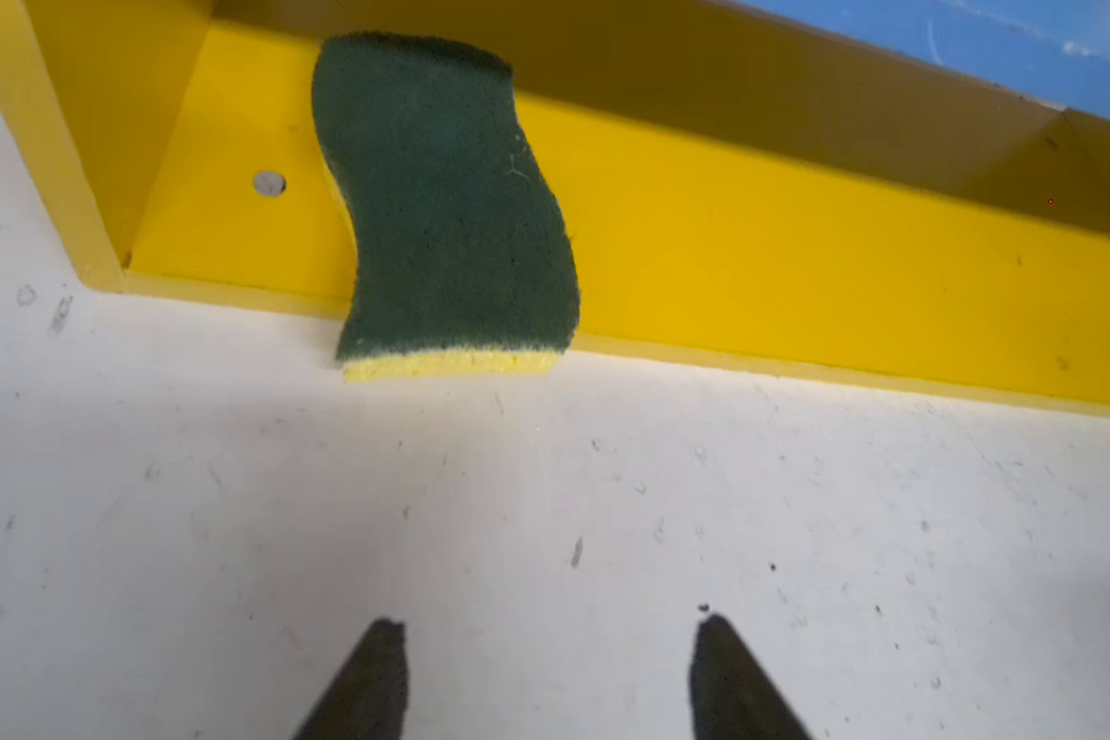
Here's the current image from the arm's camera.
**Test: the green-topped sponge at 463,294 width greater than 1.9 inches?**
Yes

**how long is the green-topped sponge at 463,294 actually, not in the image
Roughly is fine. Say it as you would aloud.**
Four inches

